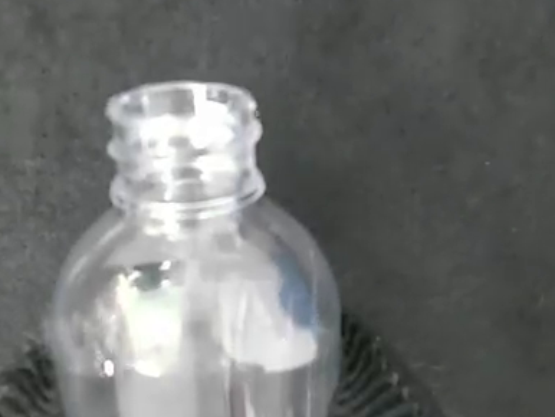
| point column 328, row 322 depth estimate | 4.3in |
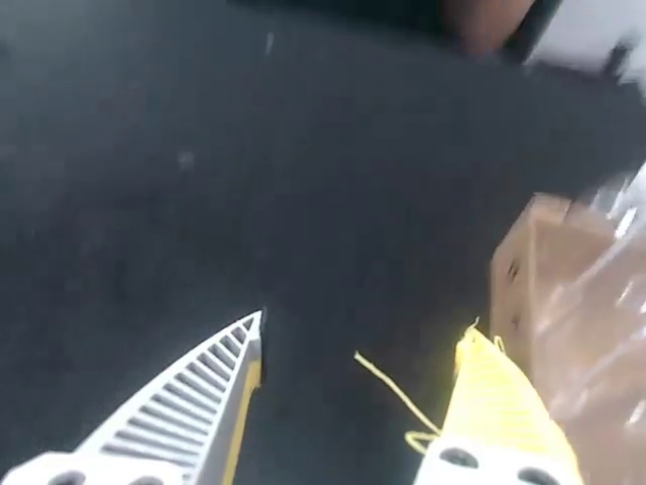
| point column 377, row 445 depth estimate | 8.0in |
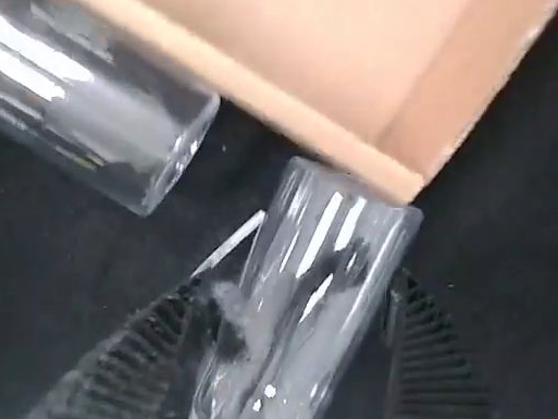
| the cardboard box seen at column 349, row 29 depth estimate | 6.2in |
